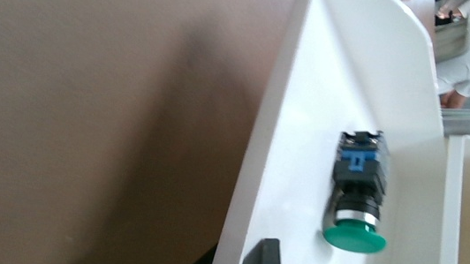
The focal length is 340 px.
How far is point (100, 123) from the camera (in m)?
0.183
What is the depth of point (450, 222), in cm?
28.3
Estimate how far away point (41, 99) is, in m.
0.158
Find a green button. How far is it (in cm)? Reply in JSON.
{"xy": [350, 235], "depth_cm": 22.4}
